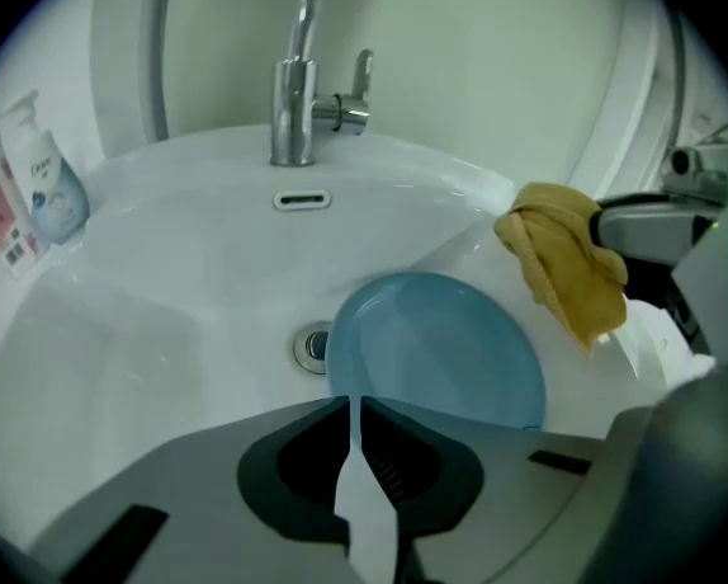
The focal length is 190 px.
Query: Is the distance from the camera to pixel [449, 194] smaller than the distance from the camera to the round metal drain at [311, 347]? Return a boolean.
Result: False
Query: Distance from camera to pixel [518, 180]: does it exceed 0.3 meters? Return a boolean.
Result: True
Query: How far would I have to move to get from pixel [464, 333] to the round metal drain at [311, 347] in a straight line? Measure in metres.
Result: 0.197
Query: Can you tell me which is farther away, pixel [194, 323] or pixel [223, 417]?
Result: pixel [194, 323]
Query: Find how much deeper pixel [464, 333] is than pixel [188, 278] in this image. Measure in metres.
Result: 0.084
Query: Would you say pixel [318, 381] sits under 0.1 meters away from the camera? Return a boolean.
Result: False
